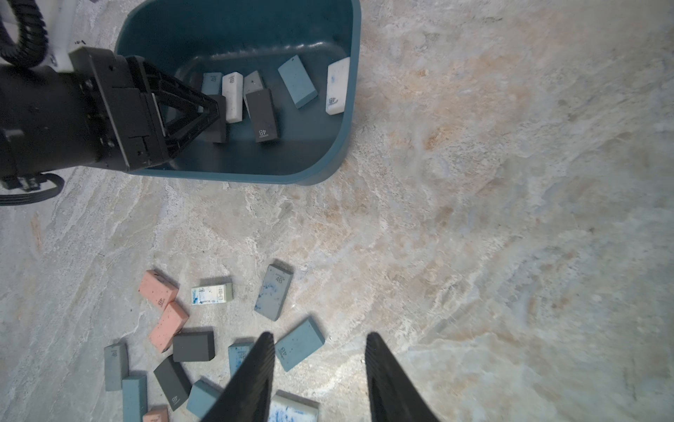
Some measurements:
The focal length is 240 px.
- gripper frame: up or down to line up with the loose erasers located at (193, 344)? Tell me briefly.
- You'd move down.
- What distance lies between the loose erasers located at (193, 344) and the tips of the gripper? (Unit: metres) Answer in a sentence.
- The separation between the fingertips and the loose erasers located at (193, 344) measures 0.212 m.
